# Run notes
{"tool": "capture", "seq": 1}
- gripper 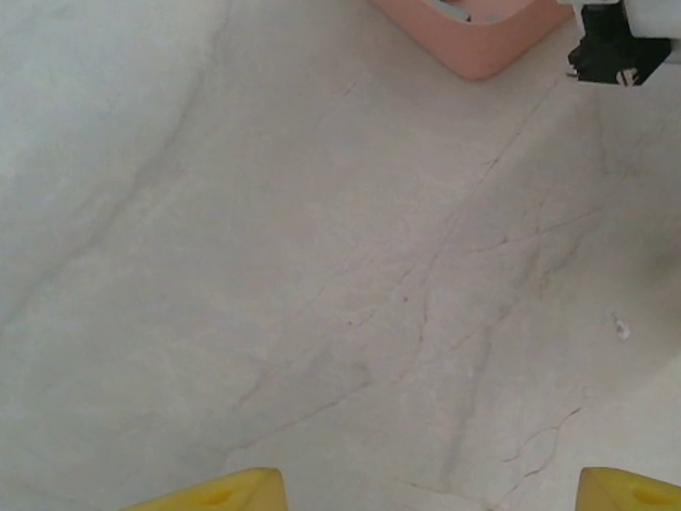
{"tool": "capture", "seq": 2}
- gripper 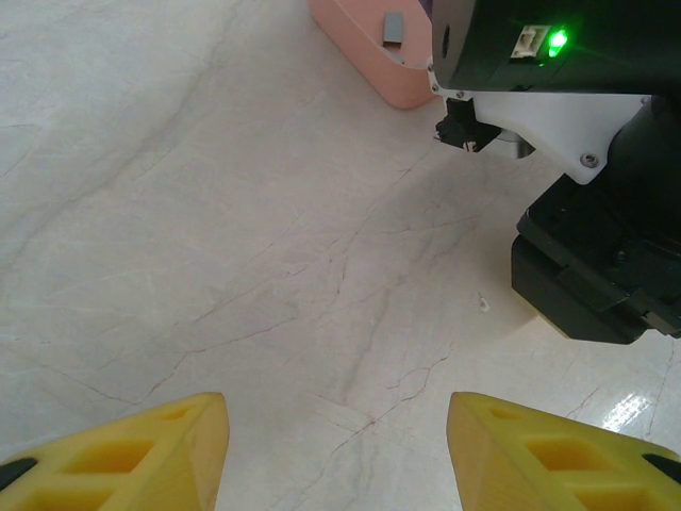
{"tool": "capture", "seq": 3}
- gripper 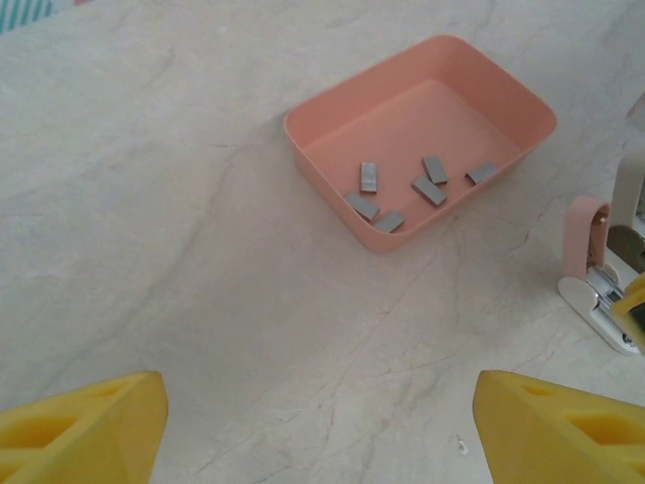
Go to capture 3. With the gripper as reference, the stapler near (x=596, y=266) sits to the right.
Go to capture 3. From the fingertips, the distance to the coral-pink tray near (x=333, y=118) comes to 10.8 in.
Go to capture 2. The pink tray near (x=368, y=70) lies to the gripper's right.
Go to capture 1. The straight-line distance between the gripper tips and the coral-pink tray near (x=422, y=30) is 9.1 in.
